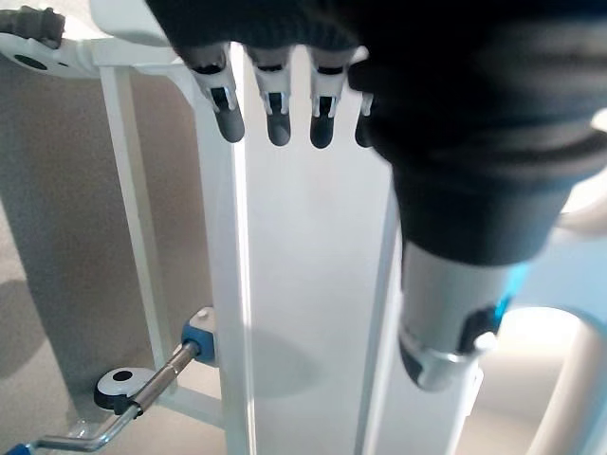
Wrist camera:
the spot at x=522, y=279 depth from viewpoint	7.8 inches.
farther from camera (the spot at x=17, y=126 vs the spot at x=406, y=153)	The spot at x=17, y=126.
the spot at x=73, y=69 minus the spot at x=493, y=270 depth	13.9 inches.
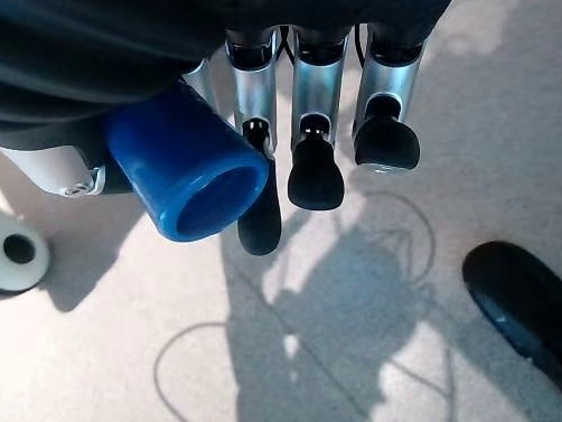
the spot at x=440, y=264 depth from viewpoint	15.3 inches.
farther from camera (the spot at x=122, y=308 vs the spot at x=235, y=49)	The spot at x=122, y=308.
the spot at x=156, y=419 minus the spot at x=249, y=47 depth	11.9 inches.
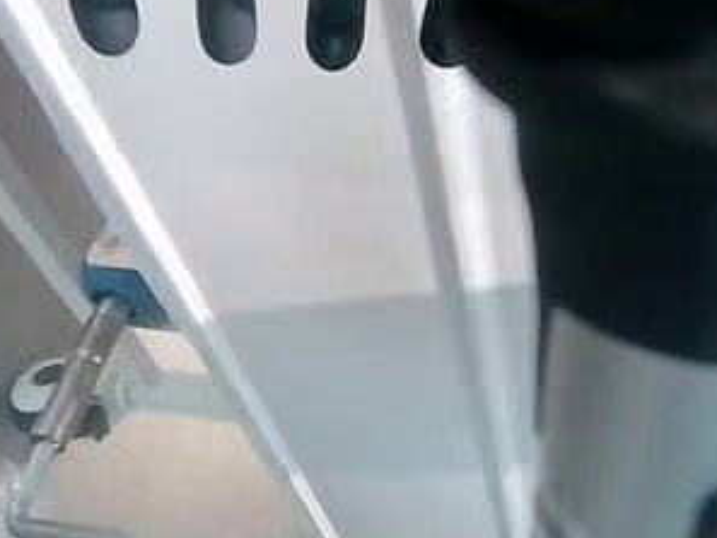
the spot at x=544, y=319 depth from viewpoint	3.1 inches.
farther from camera (the spot at x=691, y=276 vs the spot at x=554, y=488)	The spot at x=554, y=488.
